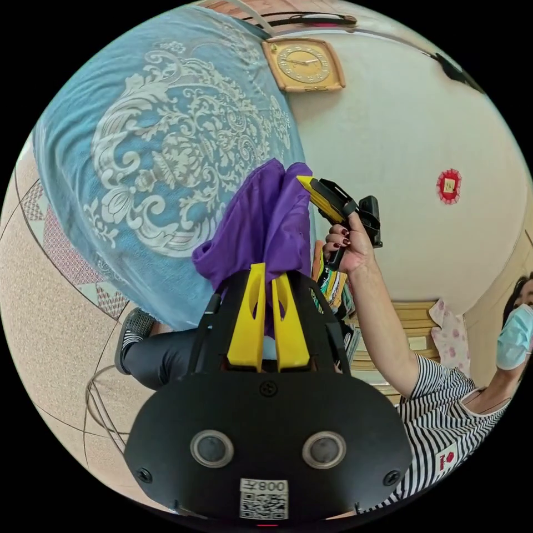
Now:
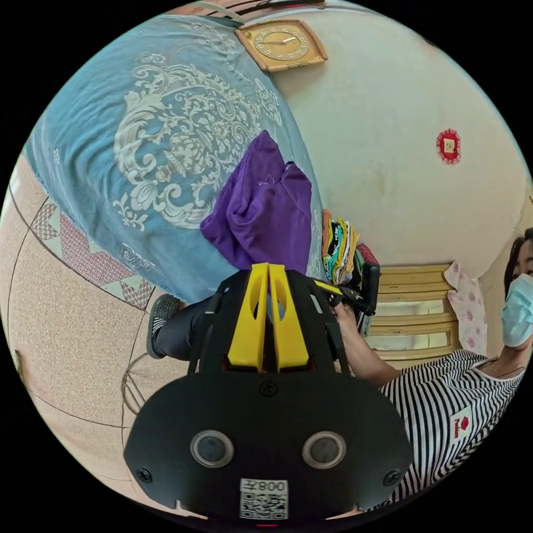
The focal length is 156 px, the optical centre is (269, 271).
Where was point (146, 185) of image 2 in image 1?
[121, 192]
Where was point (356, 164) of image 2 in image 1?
[355, 198]
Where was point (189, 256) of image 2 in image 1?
[165, 287]
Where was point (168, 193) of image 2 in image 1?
[147, 207]
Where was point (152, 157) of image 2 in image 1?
[136, 156]
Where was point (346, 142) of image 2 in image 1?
[349, 176]
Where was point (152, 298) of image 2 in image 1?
[127, 309]
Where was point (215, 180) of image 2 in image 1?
[210, 198]
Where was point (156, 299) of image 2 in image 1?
[130, 311]
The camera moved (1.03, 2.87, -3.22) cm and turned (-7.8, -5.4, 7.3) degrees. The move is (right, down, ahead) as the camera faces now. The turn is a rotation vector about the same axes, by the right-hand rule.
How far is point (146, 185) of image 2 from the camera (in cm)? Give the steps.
Match in image 1: (121, 192)
Lens distortion: too large to triangulate
Depth by eye ≈ 11.0 cm
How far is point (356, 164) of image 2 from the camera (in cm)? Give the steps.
Match in image 1: (355, 198)
Lens distortion: too large to triangulate
Depth by eye ≈ 71.1 cm
